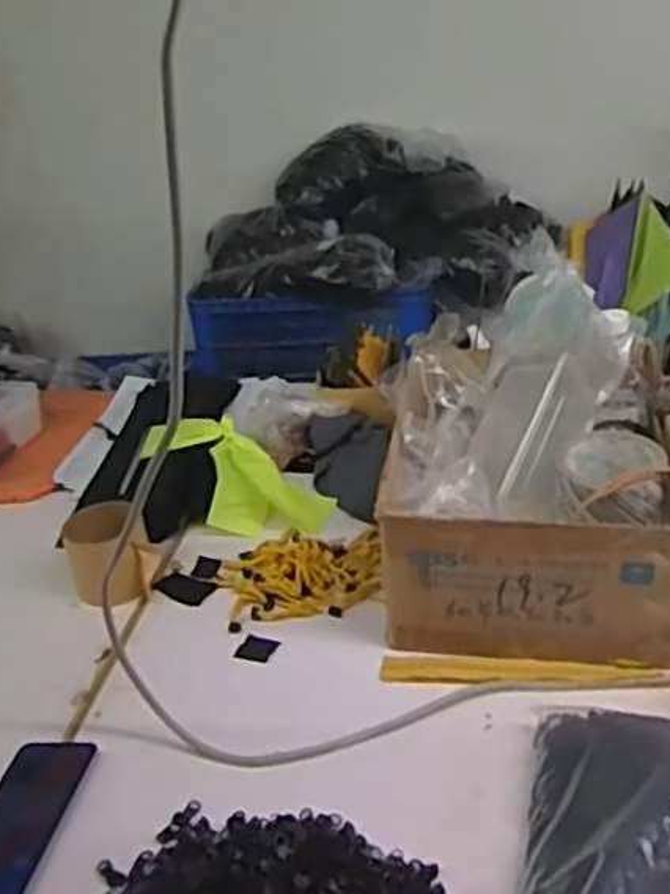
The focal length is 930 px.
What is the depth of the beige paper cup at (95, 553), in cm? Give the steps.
Edge pixels: (113, 500), (113, 606)
True span: about 10.8 cm
Span in the image = 606 - 500 = 106 px
Distance from the camera = focal length * true span / span in the image = 930 * 10.8 / 106 = 94.8 cm
